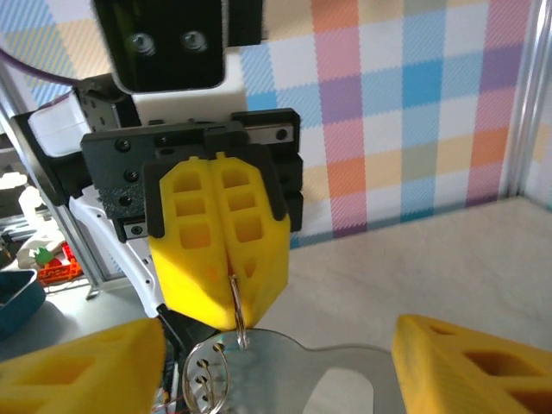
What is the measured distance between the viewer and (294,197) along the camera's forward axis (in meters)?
0.186

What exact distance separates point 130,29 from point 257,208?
71 millimetres

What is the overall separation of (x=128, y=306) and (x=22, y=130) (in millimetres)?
412

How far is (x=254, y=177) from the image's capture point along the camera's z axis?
130mm

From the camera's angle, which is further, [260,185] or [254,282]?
[260,185]

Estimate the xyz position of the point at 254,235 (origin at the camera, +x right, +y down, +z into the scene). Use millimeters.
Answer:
(-6, 10, 121)

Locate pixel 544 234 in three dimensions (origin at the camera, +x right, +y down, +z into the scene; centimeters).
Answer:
(54.7, 5.2, 67.4)

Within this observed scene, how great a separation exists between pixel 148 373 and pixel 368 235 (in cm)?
73.0

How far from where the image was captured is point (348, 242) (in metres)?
0.756

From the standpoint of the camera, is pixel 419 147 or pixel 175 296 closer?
pixel 175 296

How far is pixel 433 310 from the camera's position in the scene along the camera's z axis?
21.80 inches

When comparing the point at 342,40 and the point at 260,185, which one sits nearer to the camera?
the point at 260,185

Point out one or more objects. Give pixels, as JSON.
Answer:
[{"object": "keyring", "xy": [239, 312]}]

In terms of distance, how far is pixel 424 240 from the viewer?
720 millimetres

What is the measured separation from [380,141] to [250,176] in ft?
2.221

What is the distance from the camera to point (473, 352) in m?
0.070

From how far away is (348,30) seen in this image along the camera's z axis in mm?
631

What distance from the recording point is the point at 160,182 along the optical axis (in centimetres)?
12.5
